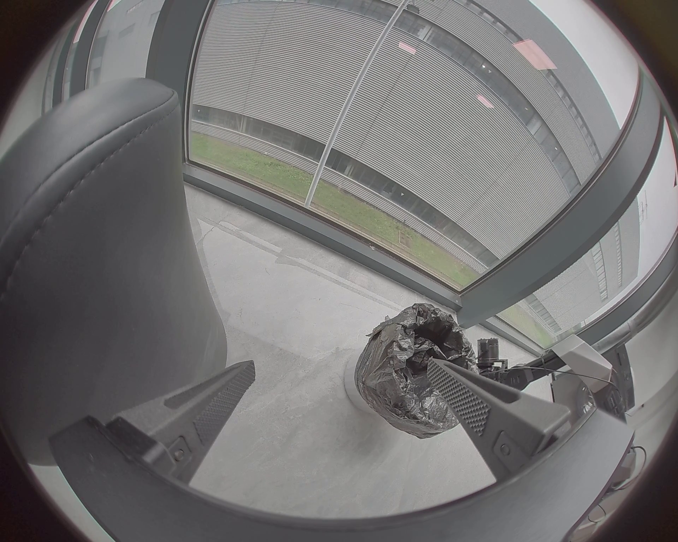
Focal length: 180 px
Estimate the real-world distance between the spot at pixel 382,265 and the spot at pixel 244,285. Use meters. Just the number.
0.473

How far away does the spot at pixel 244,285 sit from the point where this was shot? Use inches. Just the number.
18.2

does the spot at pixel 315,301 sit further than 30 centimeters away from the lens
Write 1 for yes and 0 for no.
1

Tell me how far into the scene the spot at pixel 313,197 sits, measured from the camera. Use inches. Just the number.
24.1

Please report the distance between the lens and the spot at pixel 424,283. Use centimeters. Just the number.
71.6

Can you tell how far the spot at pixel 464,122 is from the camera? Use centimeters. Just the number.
33.9

